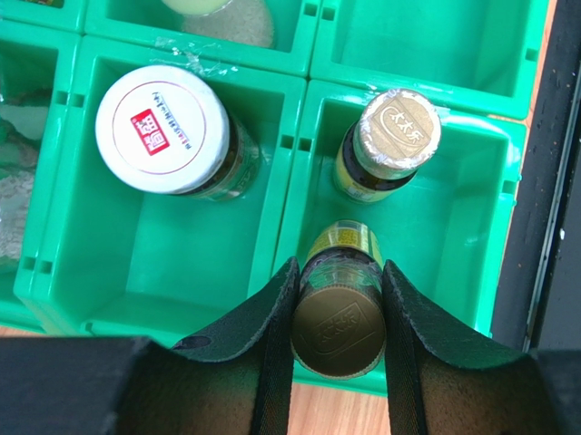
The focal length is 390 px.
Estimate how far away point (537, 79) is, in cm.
29.5
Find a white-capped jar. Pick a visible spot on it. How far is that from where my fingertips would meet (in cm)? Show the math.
Where the fingertips would meet: at (342, 269), depth ~ 14.9 cm
White-capped jar: at (178, 149), depth ~ 18.6 cm
Forward = object depth - fingertip depth = 18.6 - 14.9 = 3.7 cm
Right of the fingertips ~ -7.8 cm
Down from the fingertips ~ -5.2 cm
Distance = sqrt(forward**2 + right**2 + down**2) = sqrt(3.7**2 + (-7.8)**2 + (-5.2)**2) = 10.1 cm
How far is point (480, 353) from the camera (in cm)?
6.9
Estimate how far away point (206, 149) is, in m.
0.187
